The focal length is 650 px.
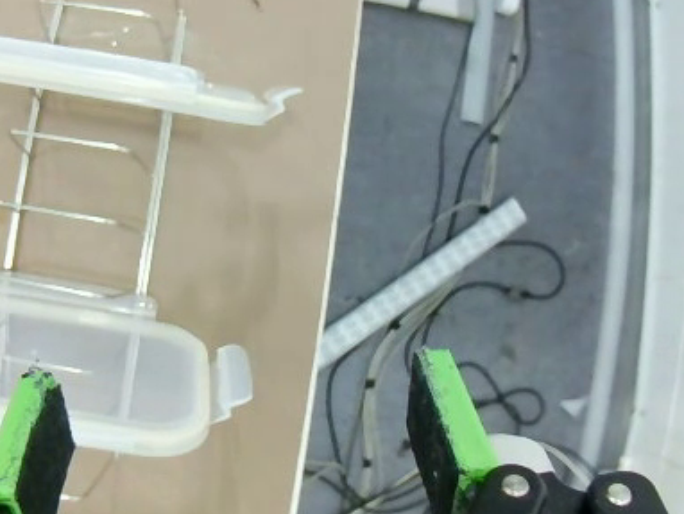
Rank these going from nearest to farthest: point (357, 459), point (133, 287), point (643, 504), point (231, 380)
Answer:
point (643, 504), point (231, 380), point (133, 287), point (357, 459)

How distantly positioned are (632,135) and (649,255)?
11.42 inches

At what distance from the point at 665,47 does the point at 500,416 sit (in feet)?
3.176

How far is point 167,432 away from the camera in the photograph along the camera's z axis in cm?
28.5

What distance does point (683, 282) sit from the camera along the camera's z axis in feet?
4.375

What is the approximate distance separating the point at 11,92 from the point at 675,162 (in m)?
1.417

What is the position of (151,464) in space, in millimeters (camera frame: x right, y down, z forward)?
(-124, 140, 404)

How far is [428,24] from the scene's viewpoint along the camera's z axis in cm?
138.5

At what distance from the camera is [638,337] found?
4.723 ft

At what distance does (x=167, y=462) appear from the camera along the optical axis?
1.343ft

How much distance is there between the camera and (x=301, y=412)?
16.82 inches

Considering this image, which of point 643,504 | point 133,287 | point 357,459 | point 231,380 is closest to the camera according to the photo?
point 643,504

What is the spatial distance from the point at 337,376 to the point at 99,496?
3.086 ft

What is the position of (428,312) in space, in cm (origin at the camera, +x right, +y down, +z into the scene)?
(18.5, 11.7, 136.4)

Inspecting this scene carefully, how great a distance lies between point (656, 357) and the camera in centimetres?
139.1

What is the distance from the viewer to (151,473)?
404 millimetres

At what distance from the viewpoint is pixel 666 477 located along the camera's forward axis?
1.279 m

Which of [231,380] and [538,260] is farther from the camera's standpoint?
[538,260]

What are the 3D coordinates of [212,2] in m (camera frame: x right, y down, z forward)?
(-0.088, -0.179, 0.426)

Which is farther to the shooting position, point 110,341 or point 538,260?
point 538,260

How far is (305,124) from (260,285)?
0.114 m

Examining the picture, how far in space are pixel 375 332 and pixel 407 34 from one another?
64.6 centimetres
